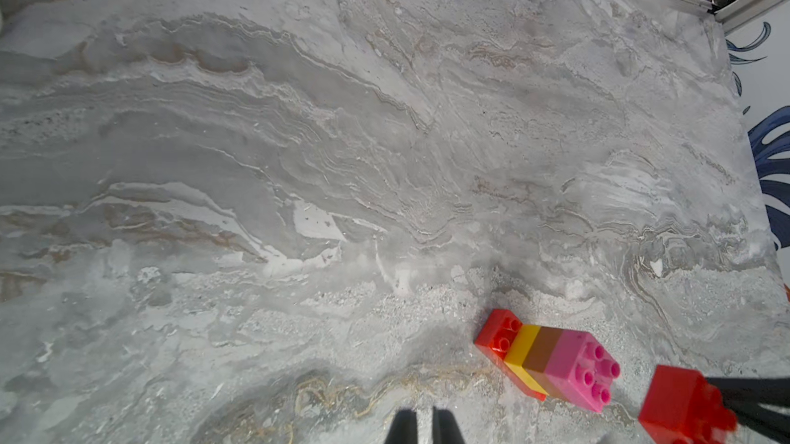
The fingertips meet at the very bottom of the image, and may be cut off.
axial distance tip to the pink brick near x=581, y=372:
7.9 centimetres
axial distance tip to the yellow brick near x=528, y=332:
12.1 centimetres
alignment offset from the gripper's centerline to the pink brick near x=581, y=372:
Right by 9.0 centimetres; down by 6.3 centimetres
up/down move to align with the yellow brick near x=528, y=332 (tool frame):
Down by 7.2 centimetres
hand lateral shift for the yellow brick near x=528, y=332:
Right by 7.2 centimetres
